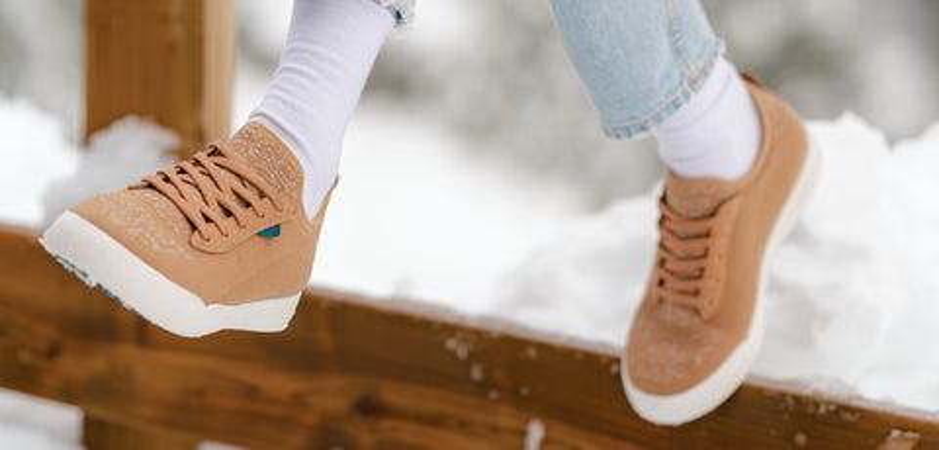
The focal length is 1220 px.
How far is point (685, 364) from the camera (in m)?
0.920
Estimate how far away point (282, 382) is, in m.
1.130
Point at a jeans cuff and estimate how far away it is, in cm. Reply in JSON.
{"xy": [670, 102], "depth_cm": 88.1}
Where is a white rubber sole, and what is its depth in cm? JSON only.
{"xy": [750, 343], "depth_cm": 94.1}
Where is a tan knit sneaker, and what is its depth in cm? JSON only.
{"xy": [716, 274], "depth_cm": 93.0}
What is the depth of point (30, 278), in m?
1.223
